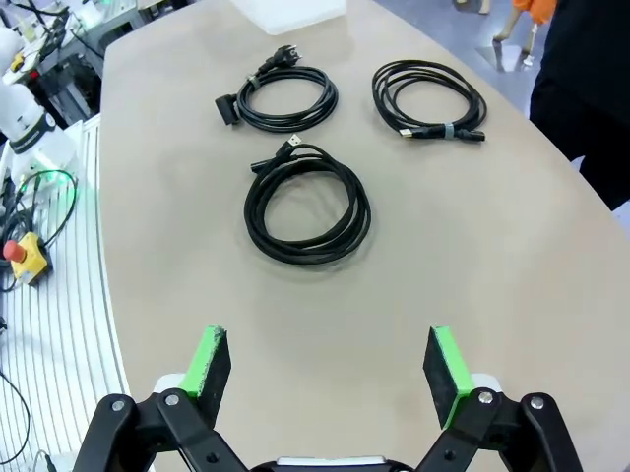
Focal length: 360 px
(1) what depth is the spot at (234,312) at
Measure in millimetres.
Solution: 343
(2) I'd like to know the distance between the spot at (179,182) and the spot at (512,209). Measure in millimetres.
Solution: 409
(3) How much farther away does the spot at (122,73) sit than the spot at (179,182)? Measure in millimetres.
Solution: 183
